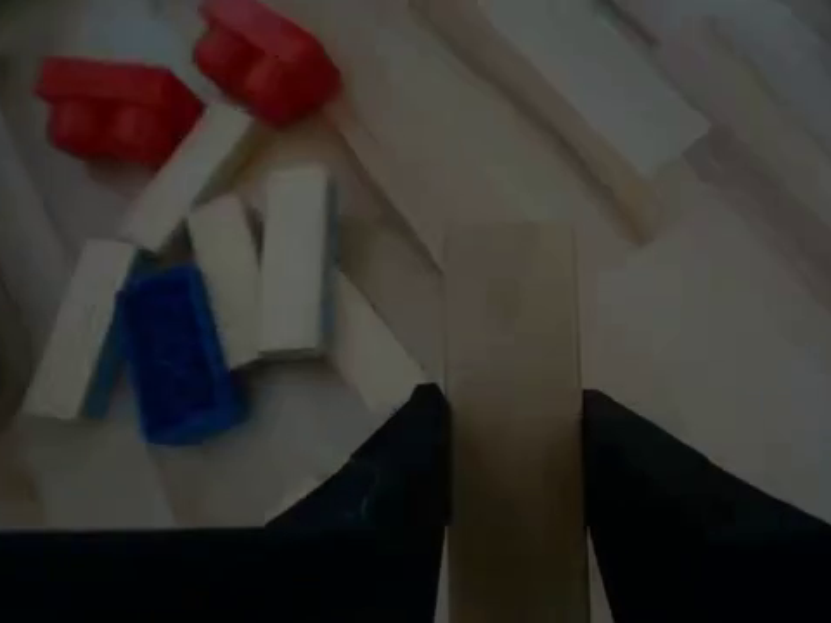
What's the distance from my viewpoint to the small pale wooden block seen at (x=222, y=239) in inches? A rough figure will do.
Approx. 9in.
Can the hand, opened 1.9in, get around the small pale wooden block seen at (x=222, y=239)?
Yes.
